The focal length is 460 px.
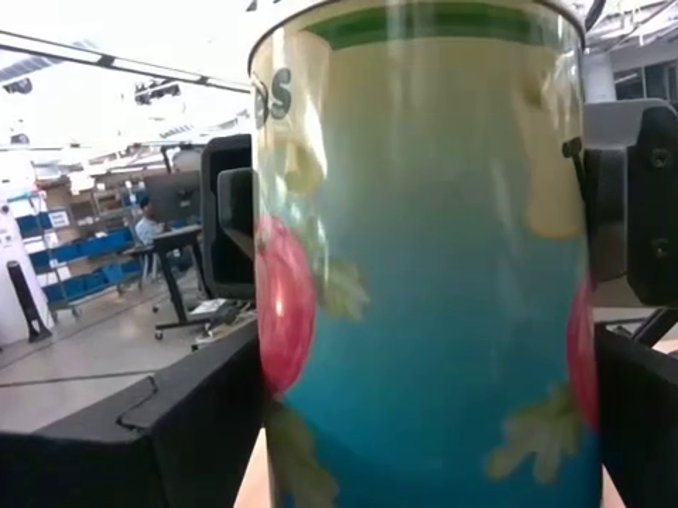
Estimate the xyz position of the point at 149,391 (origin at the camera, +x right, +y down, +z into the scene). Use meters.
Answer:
(-0.028, 0.021, 0.071)

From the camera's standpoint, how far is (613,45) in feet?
12.92

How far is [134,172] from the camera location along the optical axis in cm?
528.4

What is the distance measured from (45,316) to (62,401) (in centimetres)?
215.6

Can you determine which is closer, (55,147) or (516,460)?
(516,460)

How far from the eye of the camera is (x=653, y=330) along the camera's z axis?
0.51 m

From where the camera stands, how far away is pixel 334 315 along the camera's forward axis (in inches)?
2.91

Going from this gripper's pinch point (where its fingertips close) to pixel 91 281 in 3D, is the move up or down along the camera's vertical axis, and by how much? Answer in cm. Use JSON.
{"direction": "down", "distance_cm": 29.2}

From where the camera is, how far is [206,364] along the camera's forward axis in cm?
8.0

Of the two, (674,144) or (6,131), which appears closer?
(674,144)

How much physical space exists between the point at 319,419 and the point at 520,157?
53mm

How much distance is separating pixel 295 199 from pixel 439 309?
0.098ft

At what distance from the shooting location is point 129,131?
5.17m

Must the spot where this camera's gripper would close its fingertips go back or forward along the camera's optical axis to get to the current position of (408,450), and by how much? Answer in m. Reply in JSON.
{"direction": "back", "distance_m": 0.039}

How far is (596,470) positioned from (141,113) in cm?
572.5

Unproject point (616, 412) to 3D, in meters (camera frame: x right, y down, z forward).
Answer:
(0.051, 0.029, 0.080)

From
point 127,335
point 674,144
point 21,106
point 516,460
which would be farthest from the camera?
point 21,106

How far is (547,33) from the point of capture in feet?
0.24

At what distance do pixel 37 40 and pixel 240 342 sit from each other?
3950mm

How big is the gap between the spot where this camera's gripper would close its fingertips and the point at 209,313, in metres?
4.45

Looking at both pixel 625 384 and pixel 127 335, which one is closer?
pixel 625 384

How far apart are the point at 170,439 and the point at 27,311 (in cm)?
599.7

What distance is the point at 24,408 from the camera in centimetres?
344.4

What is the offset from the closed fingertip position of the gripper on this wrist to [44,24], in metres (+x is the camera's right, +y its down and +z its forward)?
(-1.994, -1.568, 3.144)

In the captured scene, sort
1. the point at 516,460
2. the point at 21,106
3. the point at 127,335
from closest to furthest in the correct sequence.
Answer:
1. the point at 516,460
2. the point at 127,335
3. the point at 21,106

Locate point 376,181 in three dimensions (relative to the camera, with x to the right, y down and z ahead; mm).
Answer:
(6, -11, 71)

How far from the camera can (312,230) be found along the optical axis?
0.249ft
